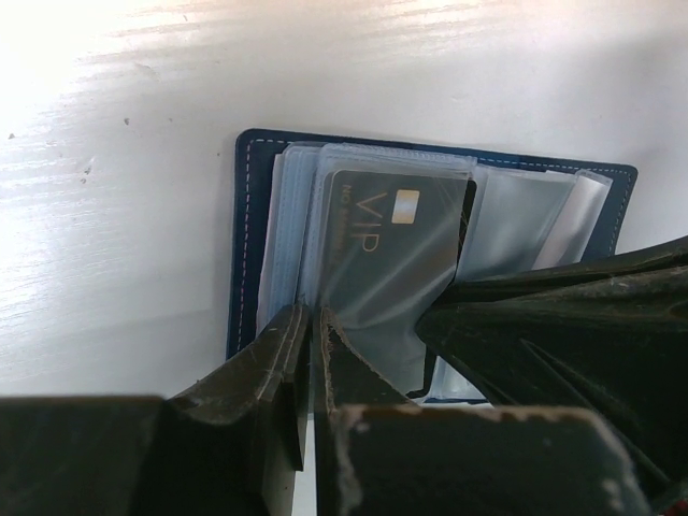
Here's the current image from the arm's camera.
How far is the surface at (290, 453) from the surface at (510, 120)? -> Around 13.5 cm
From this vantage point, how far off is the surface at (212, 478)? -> Around 4.9 cm
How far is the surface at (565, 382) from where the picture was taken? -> Around 14.0 cm
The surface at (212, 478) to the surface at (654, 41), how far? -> Around 21.8 cm
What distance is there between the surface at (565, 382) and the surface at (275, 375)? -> Around 9.5 cm
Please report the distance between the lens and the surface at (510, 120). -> Around 17.0 cm
